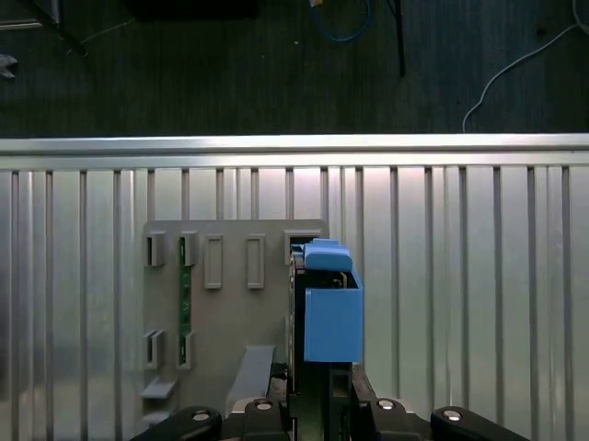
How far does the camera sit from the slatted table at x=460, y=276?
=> 41.4 centimeters.
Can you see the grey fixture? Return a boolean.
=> True
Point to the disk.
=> No disk visible.
